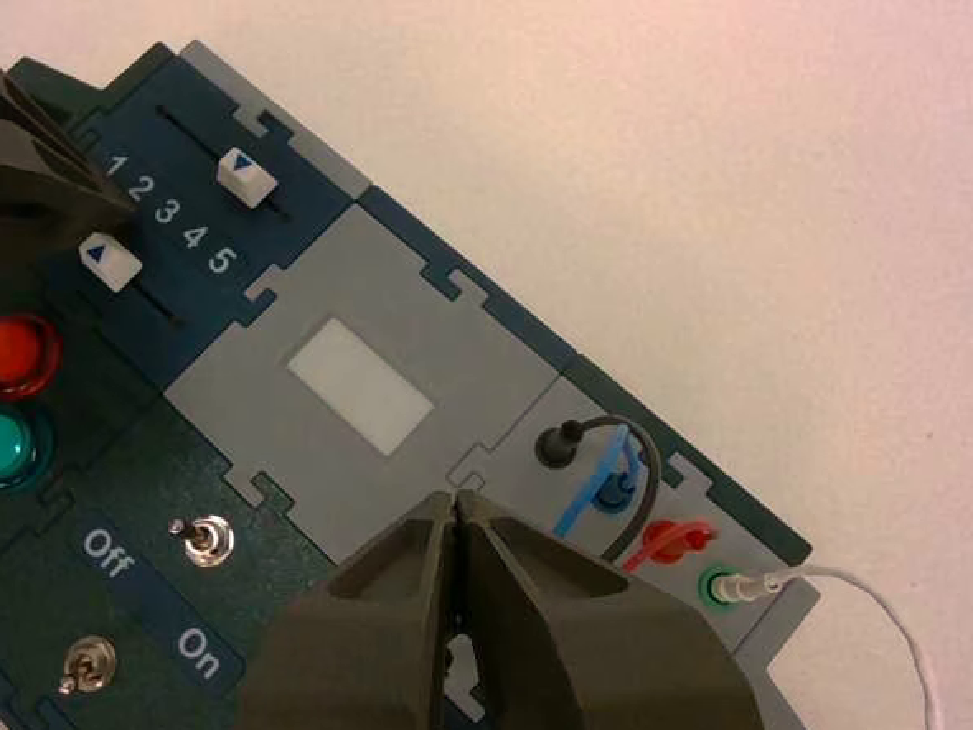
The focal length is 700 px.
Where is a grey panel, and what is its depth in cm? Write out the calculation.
Position in the image: (360, 383)
Opposite edges: (236, 489), (467, 280)
Apparent size = √((467 - 236)² + (489 - 280)²) = 312 px
Actual size ≈ 10.9 cm
Depth = focal length · actual size / apparent size = 700 · 10.9 / 312 = 24.5 cm
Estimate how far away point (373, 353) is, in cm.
24.8
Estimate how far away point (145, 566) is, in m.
0.233
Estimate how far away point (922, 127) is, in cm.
35.5
